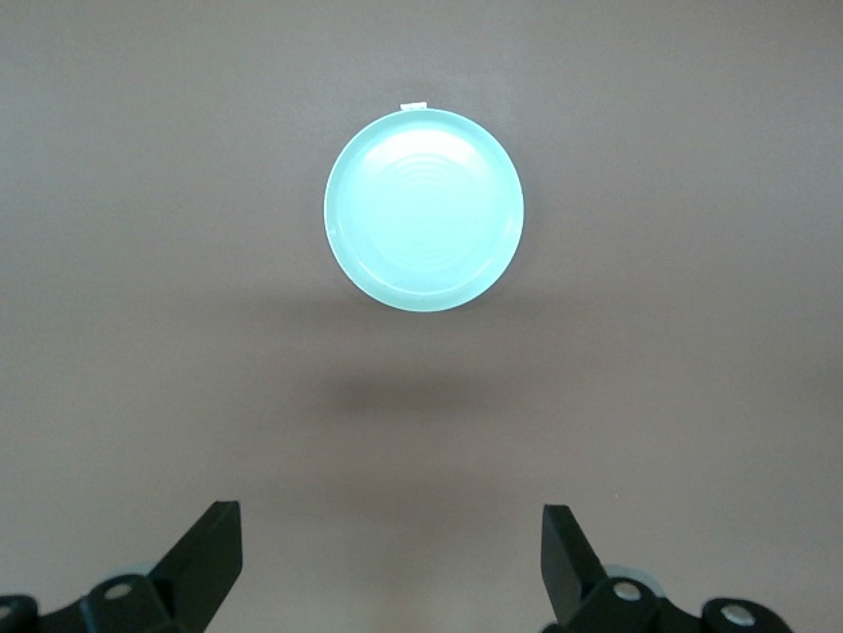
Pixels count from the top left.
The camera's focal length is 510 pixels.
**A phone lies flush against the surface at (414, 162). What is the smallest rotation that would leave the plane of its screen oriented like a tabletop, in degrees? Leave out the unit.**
1

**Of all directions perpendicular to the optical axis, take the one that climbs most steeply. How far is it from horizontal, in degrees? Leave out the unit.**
13

